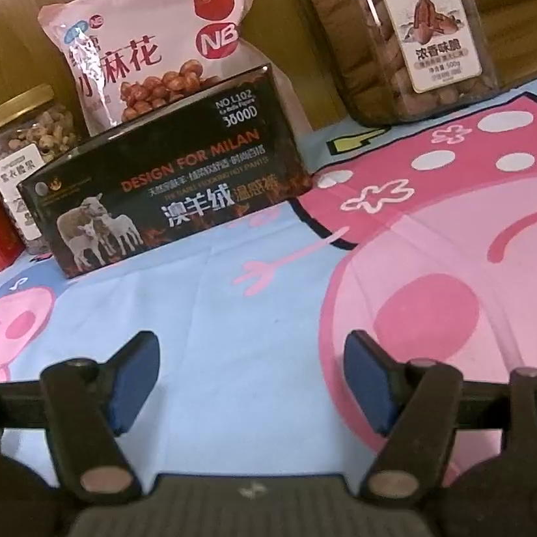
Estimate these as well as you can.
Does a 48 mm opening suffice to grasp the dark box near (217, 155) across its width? Nope.
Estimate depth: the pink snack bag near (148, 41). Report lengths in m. The camera is 0.425 m from the pink snack bag near (148, 41).
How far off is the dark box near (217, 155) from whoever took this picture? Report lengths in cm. Depth: 31.1 cm.
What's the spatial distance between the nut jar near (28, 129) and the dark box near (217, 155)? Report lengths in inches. That's roughly 8.7 in.
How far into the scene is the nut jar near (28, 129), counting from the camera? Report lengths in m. It's 0.420 m away.
